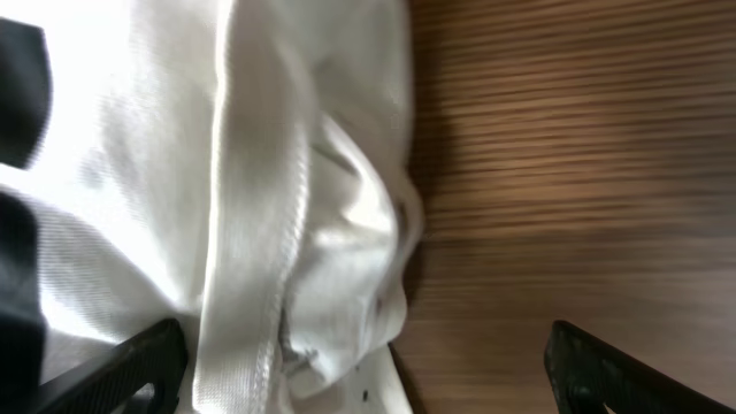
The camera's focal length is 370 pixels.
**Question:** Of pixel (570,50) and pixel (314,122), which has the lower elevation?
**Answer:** Pixel (570,50) is lower.

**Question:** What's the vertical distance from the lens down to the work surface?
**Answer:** The camera is at 0.114 meters.

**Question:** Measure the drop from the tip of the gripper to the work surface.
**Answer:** I'd estimate 0.035 meters.

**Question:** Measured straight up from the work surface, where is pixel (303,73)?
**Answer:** It's 0.029 meters up.

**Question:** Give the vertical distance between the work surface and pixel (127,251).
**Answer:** It's 0.041 meters up.

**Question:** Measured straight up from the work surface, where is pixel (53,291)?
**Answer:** It's 0.046 meters up.

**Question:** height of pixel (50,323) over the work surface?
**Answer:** Its height is 0.047 meters.

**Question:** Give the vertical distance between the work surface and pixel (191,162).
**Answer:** Its height is 0.036 meters.

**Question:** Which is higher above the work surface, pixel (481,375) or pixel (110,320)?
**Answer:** It's pixel (110,320).

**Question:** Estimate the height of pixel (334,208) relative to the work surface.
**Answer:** Its height is 0.034 meters.

